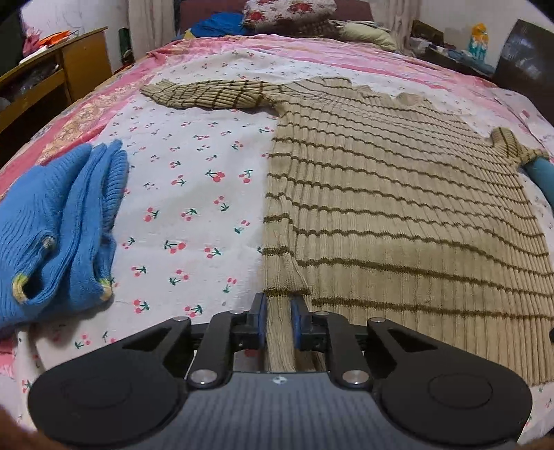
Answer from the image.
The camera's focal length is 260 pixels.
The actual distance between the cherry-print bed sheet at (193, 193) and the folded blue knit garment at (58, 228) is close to 5.1 inches.
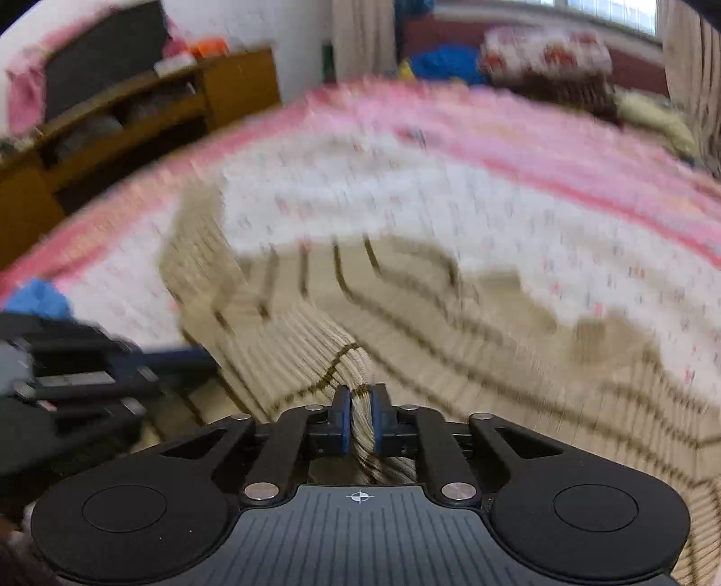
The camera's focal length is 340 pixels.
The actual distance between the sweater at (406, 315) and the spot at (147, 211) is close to 16.5 inches.
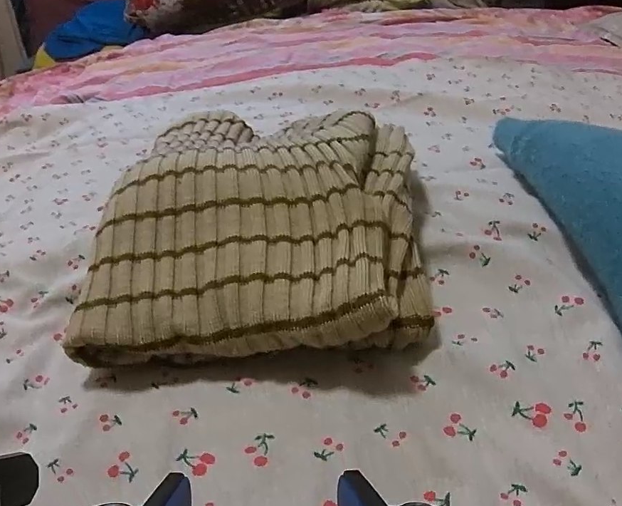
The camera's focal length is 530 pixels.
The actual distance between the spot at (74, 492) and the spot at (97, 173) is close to 14.7 inches.
